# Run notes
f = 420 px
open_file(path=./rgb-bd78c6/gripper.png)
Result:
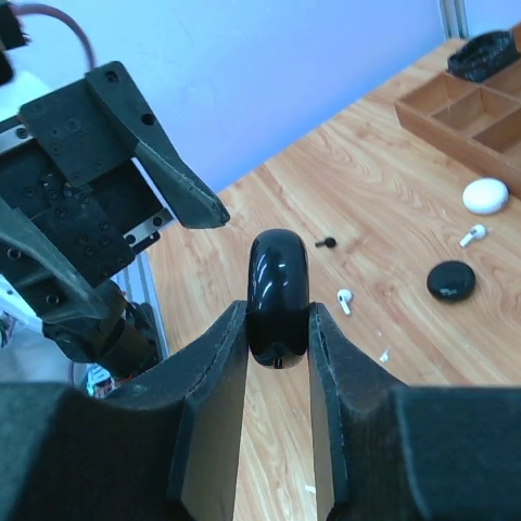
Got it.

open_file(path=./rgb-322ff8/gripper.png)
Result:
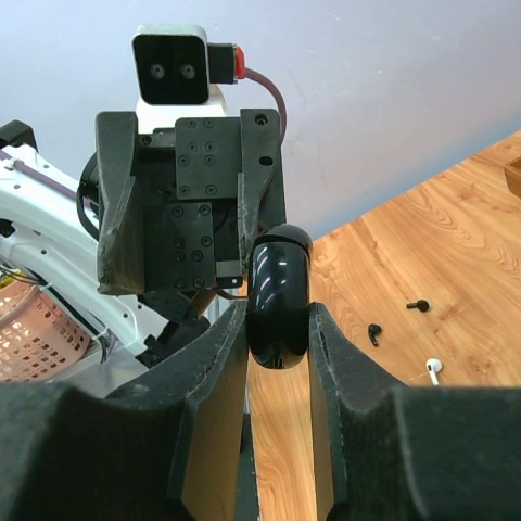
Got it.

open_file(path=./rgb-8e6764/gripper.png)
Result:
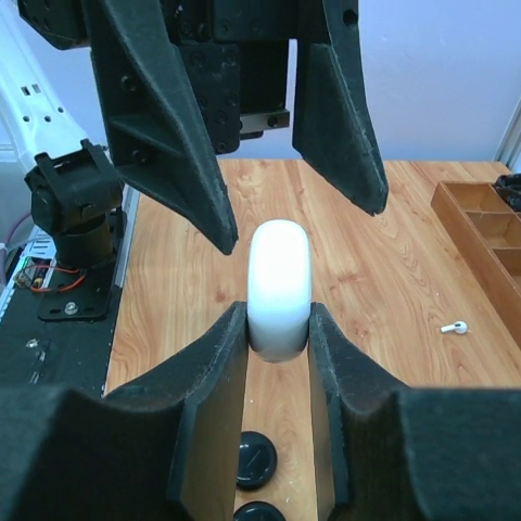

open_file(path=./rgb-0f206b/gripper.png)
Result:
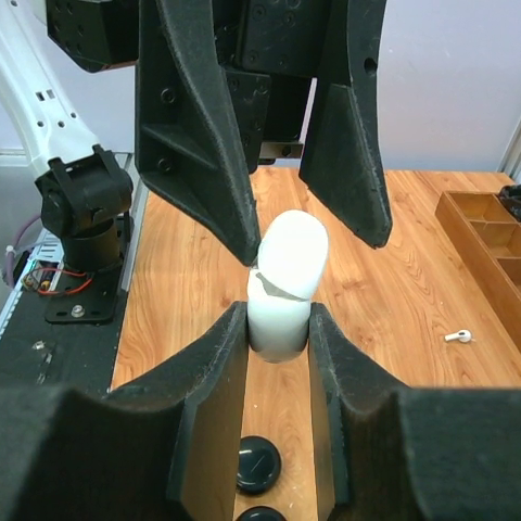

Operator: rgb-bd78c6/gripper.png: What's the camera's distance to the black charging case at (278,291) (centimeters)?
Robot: 13.1
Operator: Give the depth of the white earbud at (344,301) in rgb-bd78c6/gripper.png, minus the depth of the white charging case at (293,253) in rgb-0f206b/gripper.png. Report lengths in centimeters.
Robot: 35.5
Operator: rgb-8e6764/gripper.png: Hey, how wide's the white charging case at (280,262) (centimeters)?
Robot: 2.0
